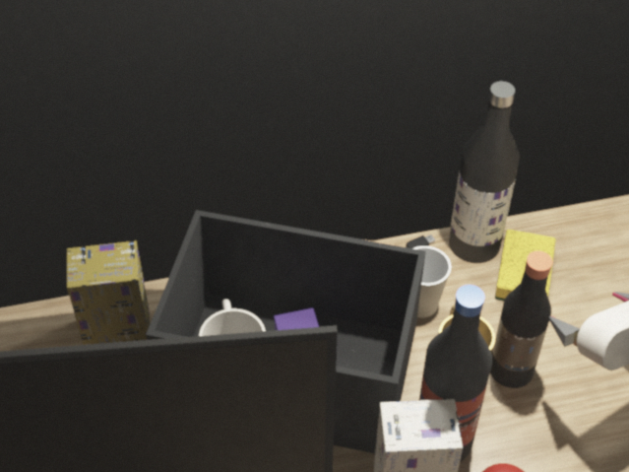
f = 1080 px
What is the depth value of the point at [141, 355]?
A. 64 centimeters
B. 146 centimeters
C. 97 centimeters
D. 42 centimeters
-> C. 97 centimeters
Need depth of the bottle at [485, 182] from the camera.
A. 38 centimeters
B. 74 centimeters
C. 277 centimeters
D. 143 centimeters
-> D. 143 centimeters
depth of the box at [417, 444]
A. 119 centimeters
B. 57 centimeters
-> A. 119 centimeters
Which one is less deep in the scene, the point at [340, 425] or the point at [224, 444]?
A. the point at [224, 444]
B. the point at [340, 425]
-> A. the point at [224, 444]
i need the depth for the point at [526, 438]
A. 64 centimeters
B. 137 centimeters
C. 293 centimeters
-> B. 137 centimeters
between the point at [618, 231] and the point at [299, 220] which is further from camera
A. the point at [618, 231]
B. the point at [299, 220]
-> B. the point at [299, 220]
